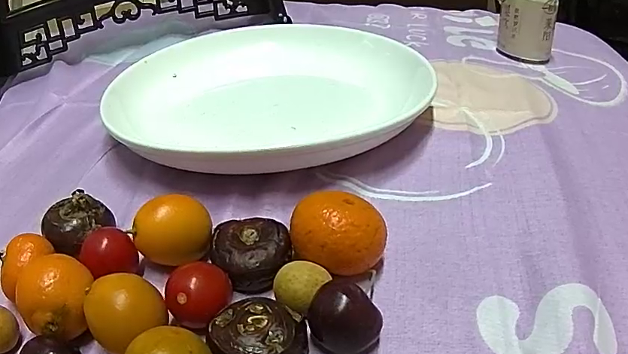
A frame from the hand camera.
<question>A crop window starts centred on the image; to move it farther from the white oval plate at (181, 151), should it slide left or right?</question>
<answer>right</answer>
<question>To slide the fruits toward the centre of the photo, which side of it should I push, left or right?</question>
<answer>left</answer>
